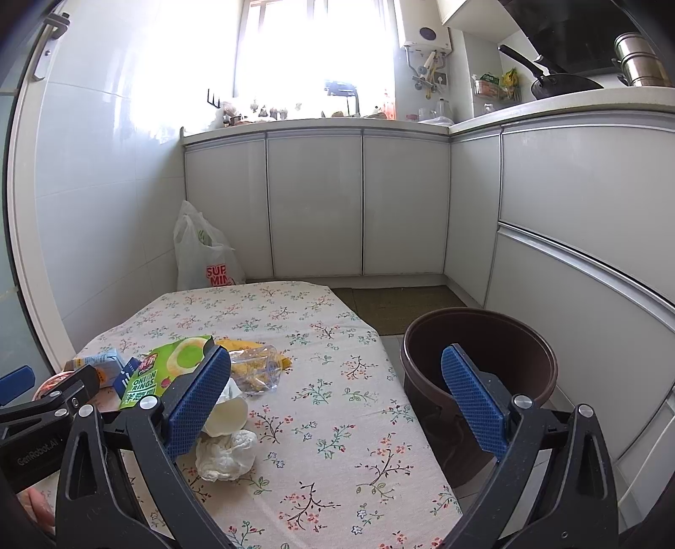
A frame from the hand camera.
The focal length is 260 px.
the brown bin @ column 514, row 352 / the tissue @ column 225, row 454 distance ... 47.2 cm.
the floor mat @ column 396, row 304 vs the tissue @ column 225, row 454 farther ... The floor mat.
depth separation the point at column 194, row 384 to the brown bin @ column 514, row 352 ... 30.0 cm.
